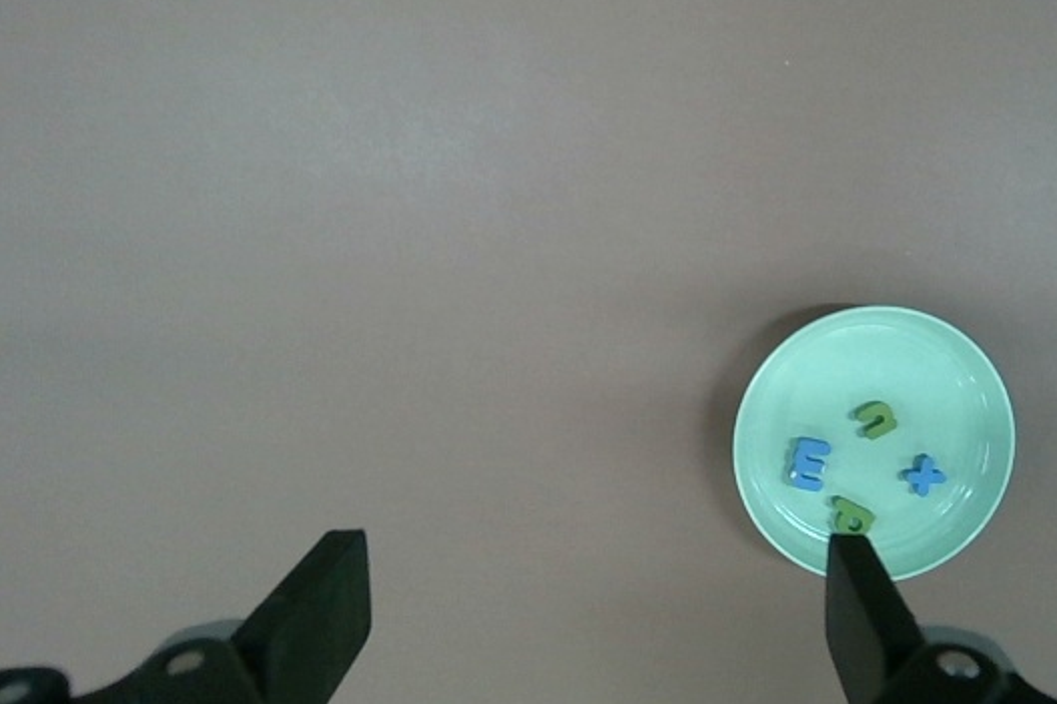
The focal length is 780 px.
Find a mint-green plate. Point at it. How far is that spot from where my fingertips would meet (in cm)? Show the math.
Where the fingertips would meet: at (597, 577), depth ~ 16.4 cm
Mint-green plate: at (905, 360), depth ~ 56.0 cm
Ahead = object depth - fingertip depth = 56.0 - 16.4 = 39.6 cm
Right of the fingertips ~ 19.7 cm
Down from the fingertips ~ -0.7 cm
Total distance = sqrt(ahead**2 + right**2 + down**2) = sqrt(39.6**2 + 19.7**2 + (-0.7)**2) = 44.2 cm
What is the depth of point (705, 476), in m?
0.572
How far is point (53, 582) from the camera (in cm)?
56.8
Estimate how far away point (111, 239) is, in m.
0.547
